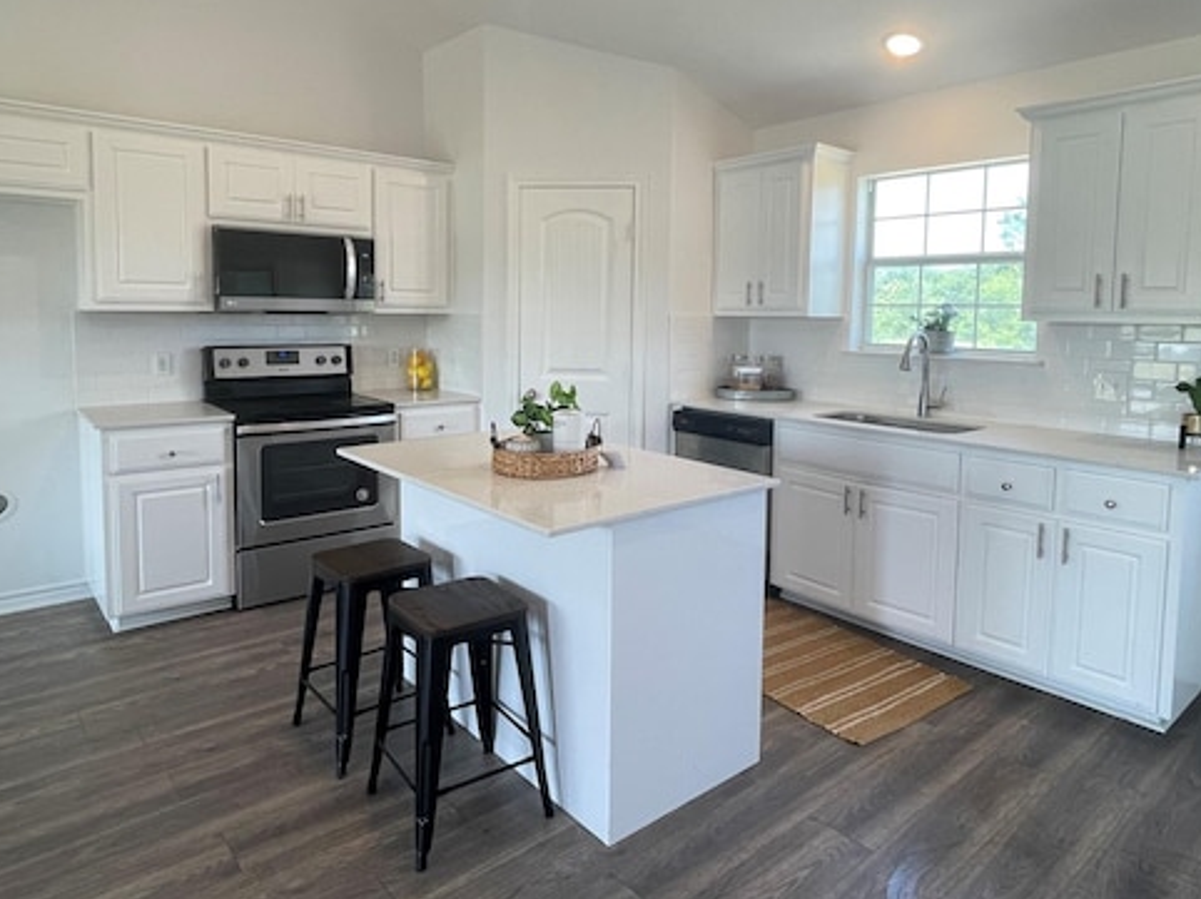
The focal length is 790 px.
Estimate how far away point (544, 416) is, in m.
2.395
